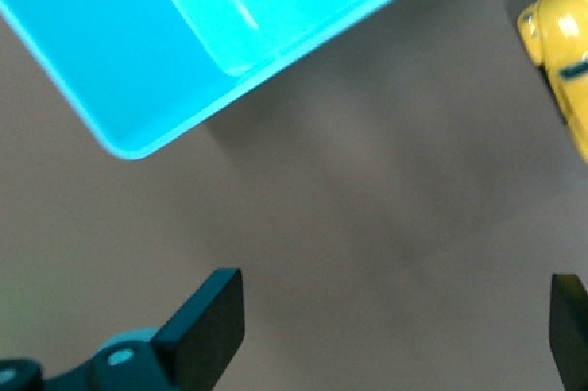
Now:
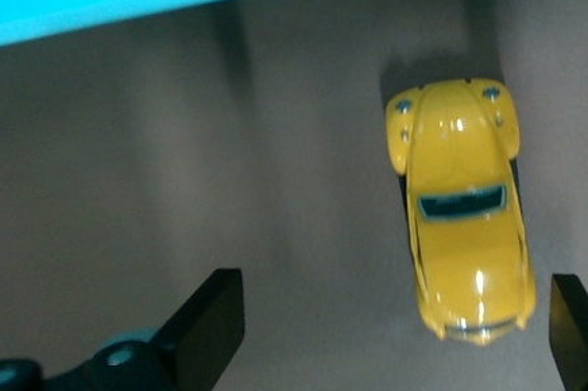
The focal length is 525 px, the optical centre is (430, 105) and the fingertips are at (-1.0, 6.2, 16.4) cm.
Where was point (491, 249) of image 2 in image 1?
out of view
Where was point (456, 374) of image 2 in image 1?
out of view
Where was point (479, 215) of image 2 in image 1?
out of view
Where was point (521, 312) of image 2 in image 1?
out of view
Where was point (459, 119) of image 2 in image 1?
[567, 13]
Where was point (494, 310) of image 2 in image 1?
out of view
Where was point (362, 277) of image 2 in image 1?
[533, 147]
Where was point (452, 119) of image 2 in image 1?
[563, 15]
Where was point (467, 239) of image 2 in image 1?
out of view
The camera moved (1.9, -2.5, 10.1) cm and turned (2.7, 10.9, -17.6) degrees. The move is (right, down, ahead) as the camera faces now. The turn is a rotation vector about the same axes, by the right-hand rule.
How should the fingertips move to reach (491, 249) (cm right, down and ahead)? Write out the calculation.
Match in image 1: out of view, so can't triangulate
Depth by eye ~ 17.8 cm
Right of the camera = (x - centre x) * depth / focal length = (491 - 430) * 17.8 / 525 = 2.1 cm
Down from the camera = (y - centre y) * depth / focal length = (249 - 105) * 17.8 / 525 = 4.9 cm
Offset = (right, down, depth) - fingertips = (2.1, 4.9, 17.8) - (-1.0, 6.2, 16.4) = (3.1, -1.3, 1.4) cm
Between the fingers? maybe
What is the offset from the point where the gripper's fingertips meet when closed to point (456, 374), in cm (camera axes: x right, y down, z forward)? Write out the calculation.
Match in image 1: out of view, so can't triangulate
Depth by eye ~ 23.6 cm
Right of the camera = (x - centre x) * depth / focal length = (456 - 430) * 23.6 / 525 = 1.2 cm
Down from the camera = (y - centre y) * depth / focal length = (374 - 105) * 23.6 / 525 = 12.1 cm
Offset = (right, down, depth) - fingertips = (1.2, 12.1, 23.6) - (-1.0, 6.2, 16.4) = (2.2, 5.9, 7.2) cm
Between the fingers? no
